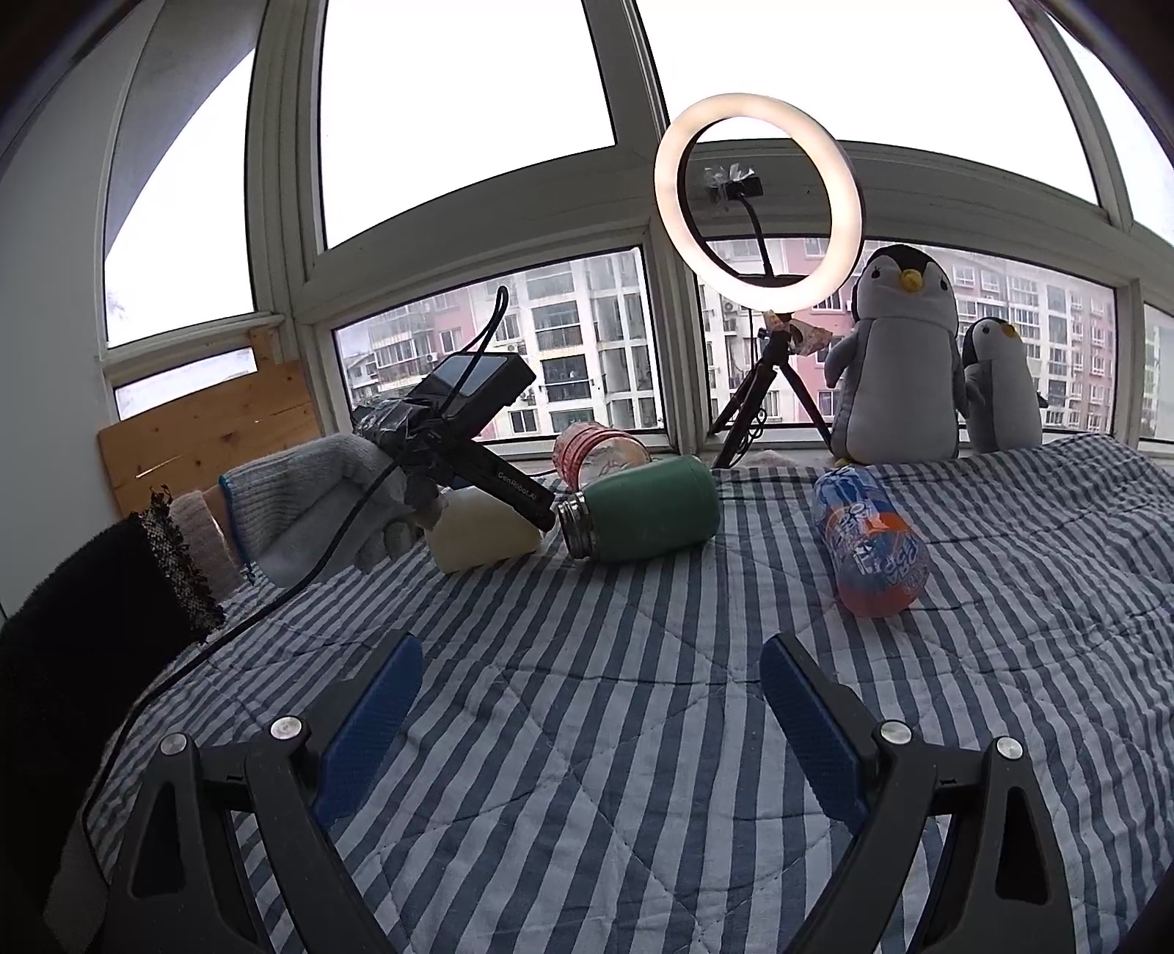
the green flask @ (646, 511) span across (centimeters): 7
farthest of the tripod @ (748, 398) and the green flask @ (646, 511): tripod
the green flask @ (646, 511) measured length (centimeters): 13
